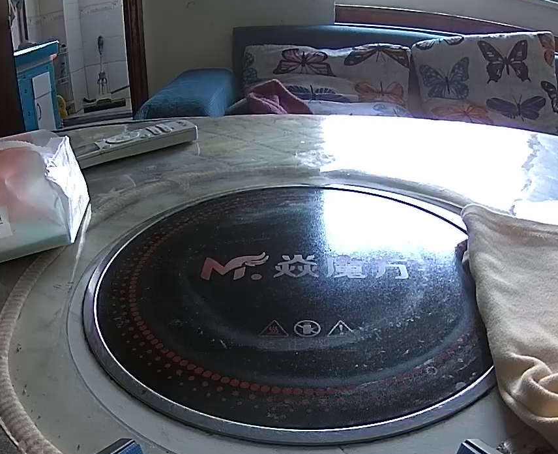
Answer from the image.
how far away is the spot at pixel (508, 388) from the camera in this shot
Measure in centimeters. Reply in plain English.
Answer: Close to 16.2 centimetres.
how far away is the spot at pixel (401, 75) from the camera in this shot
Measure in centimeters. Reply in plain English.
Answer: Close to 171.2 centimetres.
how far away is the spot at pixel (96, 398) from the camera in this shot
Measure in centimeters. Reply in plain English.
Answer: Close to 17.3 centimetres.
how far away is the spot at pixel (227, 391) from the camera in this shot
Measure in centimeters. Reply in plain English.
Answer: Close to 17.8 centimetres.
how far away is the spot at pixel (61, 65) from the camera in this shot
Measure in centimeters. Reply in plain English.
Answer: Close to 356.3 centimetres.
how far away is the spot at pixel (499, 21) from the camera in this shot
Measure in centimeters. Reply in plain English.
Answer: Close to 232.5 centimetres.
How far back from the lens is the spot at pixel (97, 399), in centimeters? Reply in plain English.
Answer: 17.2 centimetres.
Please determine how far apart the spot at pixel (508, 388) and the spot at pixel (227, 391) are. Measure in centimeters. Reply in plain English.
Answer: About 10.9 centimetres.
